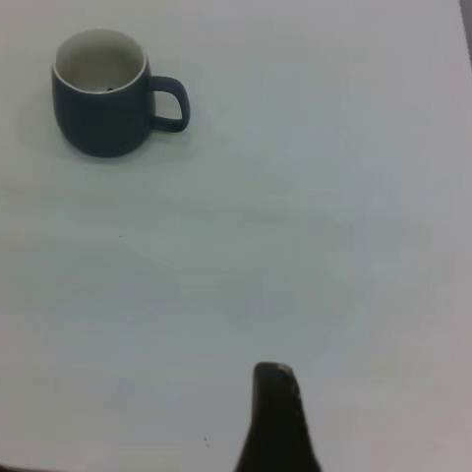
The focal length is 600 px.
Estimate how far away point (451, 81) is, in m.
0.612
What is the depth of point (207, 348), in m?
0.477
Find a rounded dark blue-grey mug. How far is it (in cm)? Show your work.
Pixel: (104, 83)
Endpoints: (91, 30), (137, 147)
Size in pixels = sqrt((137 - 91)**2 + (147 - 30)**2) = 126 px
Physical size ~ 11.2 cm
Depth = focal length * physical size / size in pixels = 600 * 11.2 / 126 = 53.3 cm
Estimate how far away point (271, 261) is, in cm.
51.4
